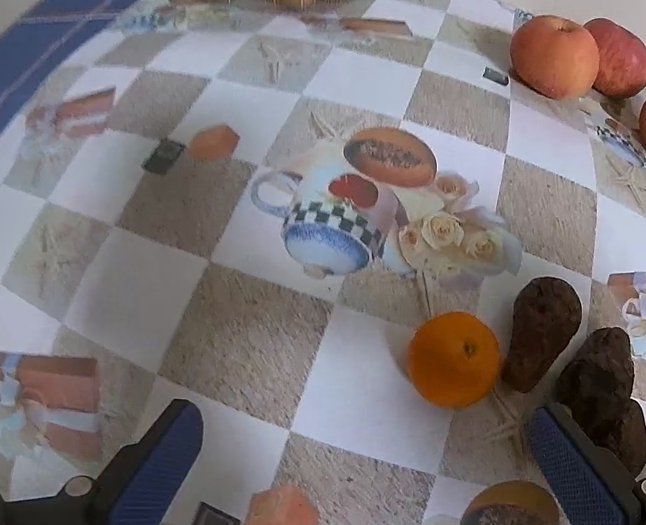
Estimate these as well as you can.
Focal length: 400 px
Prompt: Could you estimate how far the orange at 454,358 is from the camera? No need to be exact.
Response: About 5 inches from the camera.

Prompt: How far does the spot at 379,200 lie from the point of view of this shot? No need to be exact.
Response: Looks like 8 inches.

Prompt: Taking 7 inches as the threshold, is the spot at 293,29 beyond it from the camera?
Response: Yes

